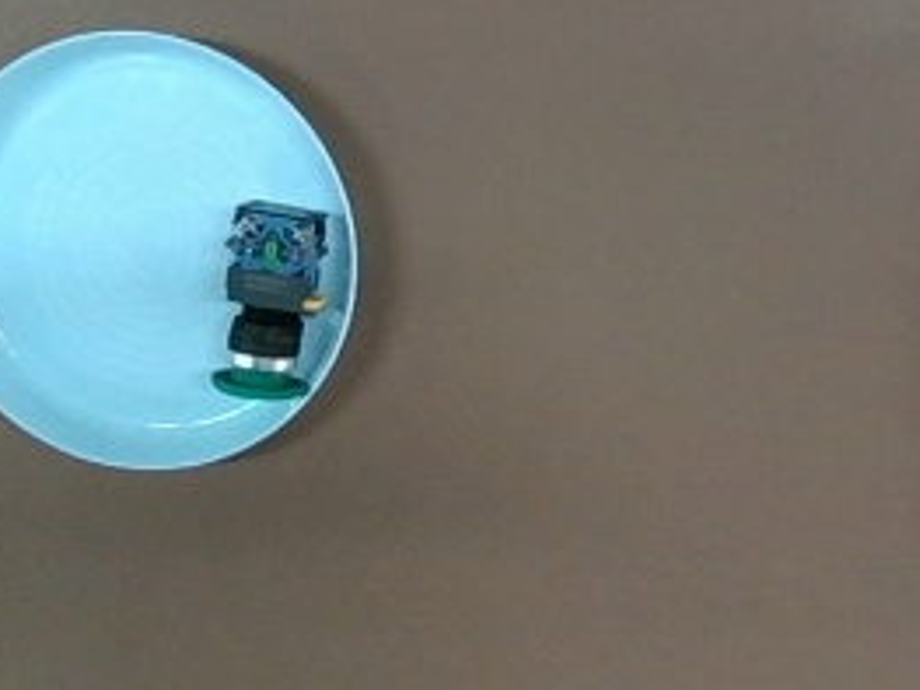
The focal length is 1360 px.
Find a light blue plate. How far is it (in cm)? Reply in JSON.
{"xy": [96, 169], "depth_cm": 57.0}
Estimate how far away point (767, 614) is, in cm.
59.2
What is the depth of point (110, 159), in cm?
56.9
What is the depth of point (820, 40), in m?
0.549
